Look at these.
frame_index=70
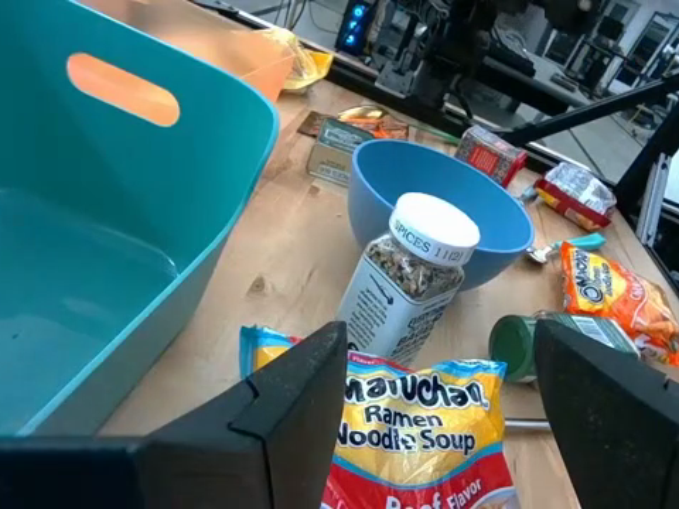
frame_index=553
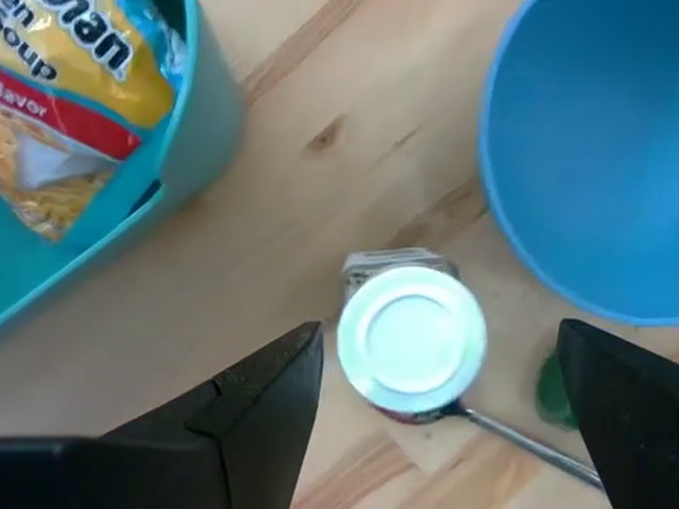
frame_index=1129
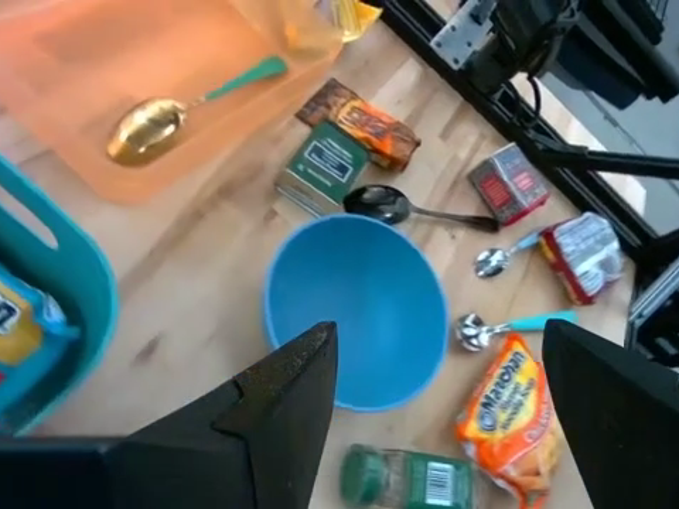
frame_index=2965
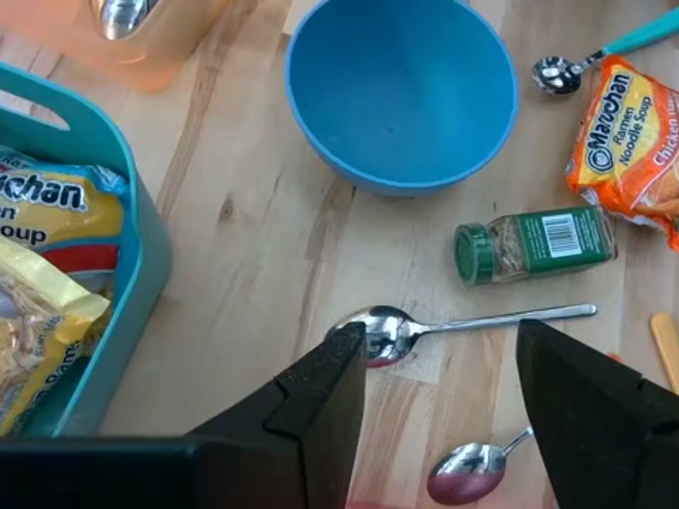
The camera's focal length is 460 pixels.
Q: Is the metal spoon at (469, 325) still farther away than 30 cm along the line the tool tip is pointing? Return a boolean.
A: False
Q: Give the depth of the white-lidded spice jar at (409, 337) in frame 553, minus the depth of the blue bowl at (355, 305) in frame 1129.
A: -26.8 cm.
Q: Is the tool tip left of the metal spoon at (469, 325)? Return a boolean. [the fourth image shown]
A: True
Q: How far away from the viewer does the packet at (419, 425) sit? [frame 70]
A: 19.1 cm.
